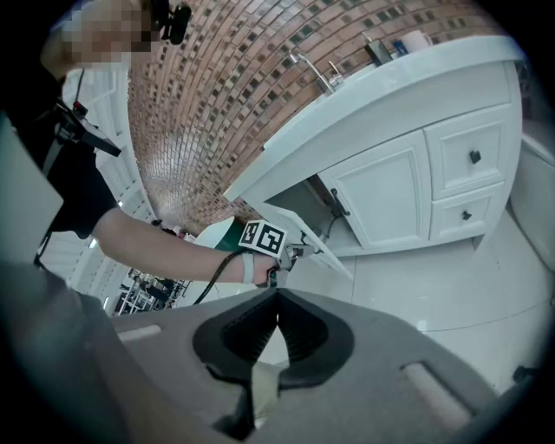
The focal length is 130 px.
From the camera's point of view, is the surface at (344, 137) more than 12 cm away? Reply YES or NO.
YES
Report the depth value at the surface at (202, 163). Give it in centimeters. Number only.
111.5
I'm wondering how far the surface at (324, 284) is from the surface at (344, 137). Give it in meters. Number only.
0.821
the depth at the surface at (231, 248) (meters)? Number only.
1.489
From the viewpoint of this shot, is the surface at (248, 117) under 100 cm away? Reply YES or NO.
YES
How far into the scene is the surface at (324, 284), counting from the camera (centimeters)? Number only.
79.1
